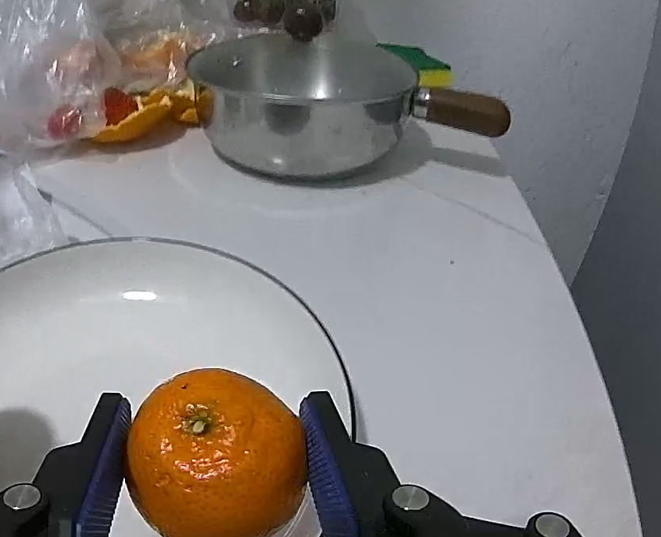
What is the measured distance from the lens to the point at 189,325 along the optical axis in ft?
0.662

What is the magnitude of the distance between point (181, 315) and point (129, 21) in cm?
31.7

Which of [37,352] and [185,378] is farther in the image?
[37,352]

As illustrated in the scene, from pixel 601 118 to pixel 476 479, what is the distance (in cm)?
61.8

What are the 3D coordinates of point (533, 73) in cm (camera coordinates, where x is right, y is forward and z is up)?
(28.1, 57.6, 24.9)

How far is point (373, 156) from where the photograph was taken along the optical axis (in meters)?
0.319

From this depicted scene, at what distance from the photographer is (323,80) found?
1.164 ft

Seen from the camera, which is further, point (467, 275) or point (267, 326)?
point (467, 275)

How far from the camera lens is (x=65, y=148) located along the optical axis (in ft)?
1.090

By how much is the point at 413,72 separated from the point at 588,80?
16.13 inches

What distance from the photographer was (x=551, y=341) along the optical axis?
0.234m

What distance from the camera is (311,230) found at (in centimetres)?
28.5

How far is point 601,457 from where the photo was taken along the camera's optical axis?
18.3cm

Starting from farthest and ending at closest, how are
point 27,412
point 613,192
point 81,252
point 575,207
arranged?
point 575,207 > point 613,192 > point 81,252 > point 27,412

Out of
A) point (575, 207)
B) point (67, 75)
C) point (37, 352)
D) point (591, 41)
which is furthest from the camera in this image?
point (575, 207)

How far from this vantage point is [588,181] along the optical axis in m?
0.666

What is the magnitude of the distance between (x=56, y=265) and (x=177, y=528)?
0.152 m

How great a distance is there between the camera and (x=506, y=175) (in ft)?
1.212

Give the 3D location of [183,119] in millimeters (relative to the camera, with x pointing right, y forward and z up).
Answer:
(-116, 375, 123)

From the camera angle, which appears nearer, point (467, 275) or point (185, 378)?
point (185, 378)

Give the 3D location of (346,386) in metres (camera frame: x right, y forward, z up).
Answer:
(0.006, 0.161, -0.039)

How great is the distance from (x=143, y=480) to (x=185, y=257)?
0.129m

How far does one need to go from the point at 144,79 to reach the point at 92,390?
11.86 inches
